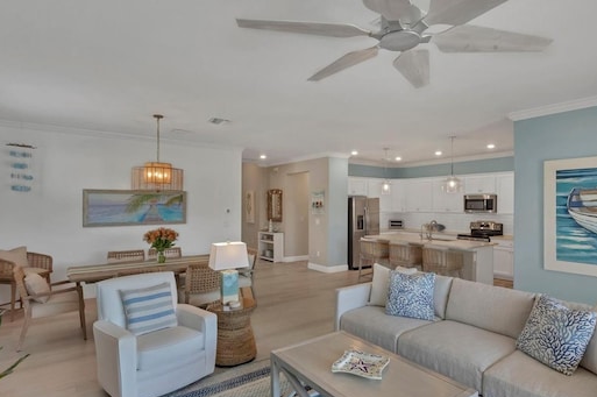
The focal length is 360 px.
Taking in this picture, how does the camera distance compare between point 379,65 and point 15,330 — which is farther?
point 15,330

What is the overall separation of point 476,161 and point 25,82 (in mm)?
7789

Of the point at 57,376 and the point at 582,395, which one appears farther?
the point at 57,376

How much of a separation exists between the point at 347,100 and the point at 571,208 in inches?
106

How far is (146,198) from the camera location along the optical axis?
6.25 m

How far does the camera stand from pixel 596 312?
217 cm

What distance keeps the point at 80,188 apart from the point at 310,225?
441 centimetres

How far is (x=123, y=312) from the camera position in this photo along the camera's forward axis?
3.06 meters

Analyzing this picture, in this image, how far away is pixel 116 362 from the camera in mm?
2583

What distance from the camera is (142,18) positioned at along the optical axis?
7.45ft

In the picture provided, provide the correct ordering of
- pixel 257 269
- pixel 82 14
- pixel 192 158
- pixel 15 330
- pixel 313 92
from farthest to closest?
pixel 257 269, pixel 192 158, pixel 15 330, pixel 313 92, pixel 82 14

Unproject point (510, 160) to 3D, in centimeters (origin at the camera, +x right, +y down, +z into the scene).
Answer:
(440, -80, 713)

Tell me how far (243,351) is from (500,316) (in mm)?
2220

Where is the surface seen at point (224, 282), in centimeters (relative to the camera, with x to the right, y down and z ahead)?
(-66, 76, 331)

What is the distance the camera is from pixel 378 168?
938 centimetres

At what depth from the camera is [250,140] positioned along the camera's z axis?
6.31m

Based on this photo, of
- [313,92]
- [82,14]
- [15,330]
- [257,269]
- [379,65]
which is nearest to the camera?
[82,14]

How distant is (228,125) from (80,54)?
2412 millimetres

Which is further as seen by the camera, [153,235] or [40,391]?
[153,235]

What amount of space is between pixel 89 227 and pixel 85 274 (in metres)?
1.92

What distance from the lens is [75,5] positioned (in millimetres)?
2152

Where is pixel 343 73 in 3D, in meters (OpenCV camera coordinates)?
(0.40, -1.07, 3.07)

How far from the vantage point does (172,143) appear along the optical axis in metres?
6.44
